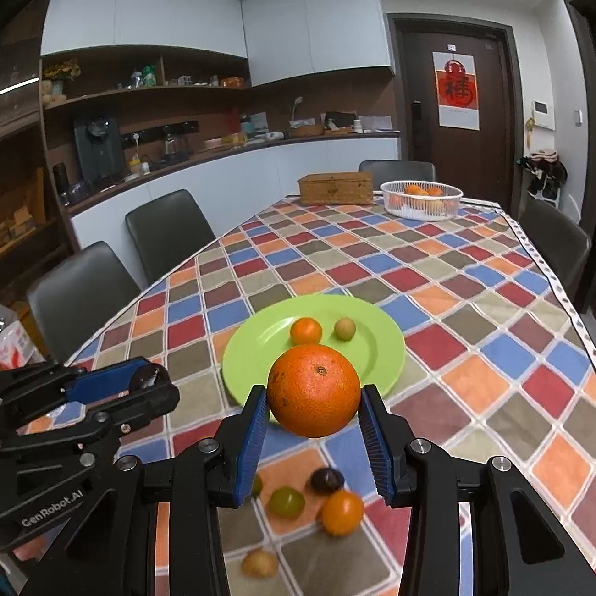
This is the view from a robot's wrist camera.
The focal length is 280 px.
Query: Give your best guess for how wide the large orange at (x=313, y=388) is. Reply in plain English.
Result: Probably around 3.8 centimeters.
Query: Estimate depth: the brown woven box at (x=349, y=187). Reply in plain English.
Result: It's about 86.8 centimeters away.
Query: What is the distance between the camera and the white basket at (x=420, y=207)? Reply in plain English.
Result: Looks like 72.4 centimeters.
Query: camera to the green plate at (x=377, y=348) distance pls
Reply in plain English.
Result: I'd estimate 32.8 centimeters.
